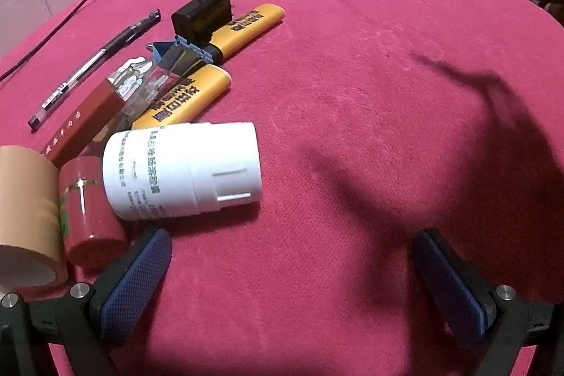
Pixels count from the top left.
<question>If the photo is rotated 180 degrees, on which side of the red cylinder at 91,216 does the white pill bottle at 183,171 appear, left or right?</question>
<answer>left</answer>
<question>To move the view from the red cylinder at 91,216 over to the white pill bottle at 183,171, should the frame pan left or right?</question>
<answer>right</answer>
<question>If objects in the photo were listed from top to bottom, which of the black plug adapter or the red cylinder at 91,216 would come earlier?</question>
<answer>the black plug adapter</answer>
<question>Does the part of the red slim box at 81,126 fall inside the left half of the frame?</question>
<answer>yes</answer>
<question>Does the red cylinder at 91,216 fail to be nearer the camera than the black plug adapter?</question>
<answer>no</answer>
